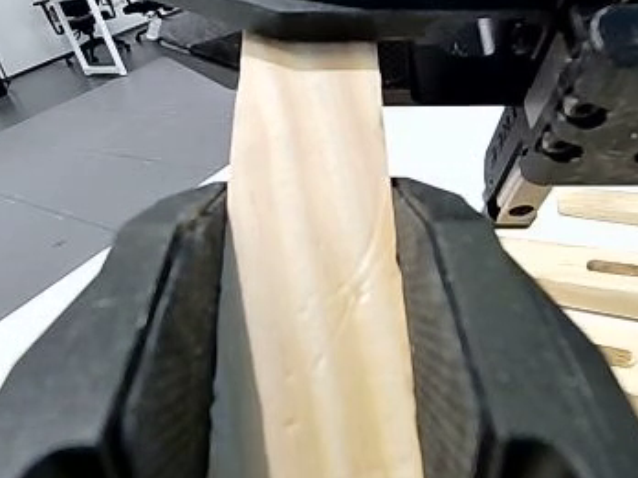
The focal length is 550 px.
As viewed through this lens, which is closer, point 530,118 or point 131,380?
point 131,380

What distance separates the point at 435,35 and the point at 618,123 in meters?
0.038

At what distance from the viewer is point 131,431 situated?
0.202 feet

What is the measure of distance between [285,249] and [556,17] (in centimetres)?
7.0

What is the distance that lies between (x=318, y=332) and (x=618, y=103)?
0.205 ft

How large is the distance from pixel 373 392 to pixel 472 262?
24 millimetres

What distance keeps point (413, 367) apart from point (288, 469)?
2.2 centimetres

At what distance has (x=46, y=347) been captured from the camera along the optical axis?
6.6 centimetres

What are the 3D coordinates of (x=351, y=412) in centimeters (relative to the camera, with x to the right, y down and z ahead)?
(0.5, 2.4, 8.1)

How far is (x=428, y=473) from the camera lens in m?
0.075

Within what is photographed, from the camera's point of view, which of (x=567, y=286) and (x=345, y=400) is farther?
(x=567, y=286)

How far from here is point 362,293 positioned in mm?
86

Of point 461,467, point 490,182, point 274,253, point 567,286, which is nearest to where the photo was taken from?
point 461,467

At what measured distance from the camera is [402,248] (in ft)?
0.288

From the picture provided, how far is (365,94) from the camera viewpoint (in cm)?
9.8

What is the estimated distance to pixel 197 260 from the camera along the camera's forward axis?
81 millimetres

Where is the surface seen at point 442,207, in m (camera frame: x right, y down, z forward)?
(0.019, -0.005, 0.085)

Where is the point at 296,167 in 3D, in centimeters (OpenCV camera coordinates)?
(-0.4, -1.2, 9.5)

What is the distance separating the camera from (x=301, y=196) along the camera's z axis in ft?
0.305

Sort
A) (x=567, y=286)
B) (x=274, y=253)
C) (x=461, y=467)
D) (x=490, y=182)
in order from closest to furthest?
(x=461, y=467) < (x=274, y=253) < (x=490, y=182) < (x=567, y=286)

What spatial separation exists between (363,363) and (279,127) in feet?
0.141

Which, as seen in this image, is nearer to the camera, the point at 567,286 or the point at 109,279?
the point at 109,279

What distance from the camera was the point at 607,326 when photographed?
28.1 cm
